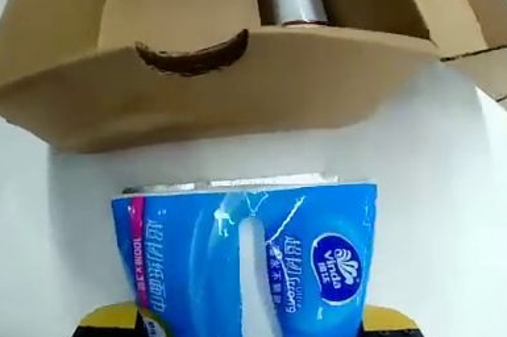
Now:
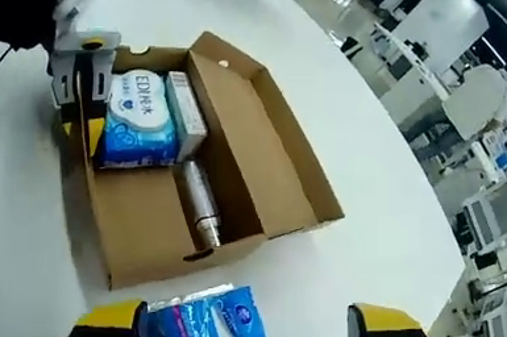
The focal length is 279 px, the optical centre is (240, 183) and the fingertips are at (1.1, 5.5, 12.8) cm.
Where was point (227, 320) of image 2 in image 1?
[275, 275]
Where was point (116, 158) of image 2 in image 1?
out of view
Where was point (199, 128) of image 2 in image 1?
out of view
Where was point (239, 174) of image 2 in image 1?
out of view
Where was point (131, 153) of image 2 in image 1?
out of view
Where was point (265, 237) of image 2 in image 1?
[433, 52]
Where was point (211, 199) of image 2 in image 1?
out of view
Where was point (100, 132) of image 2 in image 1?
out of view
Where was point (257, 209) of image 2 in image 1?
out of view
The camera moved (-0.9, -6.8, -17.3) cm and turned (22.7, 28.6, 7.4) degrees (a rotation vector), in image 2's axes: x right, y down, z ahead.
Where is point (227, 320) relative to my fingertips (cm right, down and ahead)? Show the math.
In image 1: (275, 275)
Lens distortion: too large to triangulate
Depth by eye ~ 23.6 cm
Right of the camera ~ -1.2 cm
Down from the camera ~ 12.8 cm
From the fingertips = (right, down, depth) - fingertips = (-1.2, 12.8, 23.6) - (1.1, 5.5, 12.8) = (-2.3, 7.3, 10.8) cm
Would closing now pinch that exact spot? no
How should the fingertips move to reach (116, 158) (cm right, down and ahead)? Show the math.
In image 1: out of view, so can't triangulate
Depth by eye ~ 29.9 cm
Right of the camera ~ -14.3 cm
Down from the camera ~ -2.9 cm
From the fingertips = (right, down, depth) - fingertips = (-14.3, -2.9, 29.9) - (1.1, 5.5, 12.8) = (-15.4, -8.4, 17.1) cm
Would closing now pinch that exact spot? no
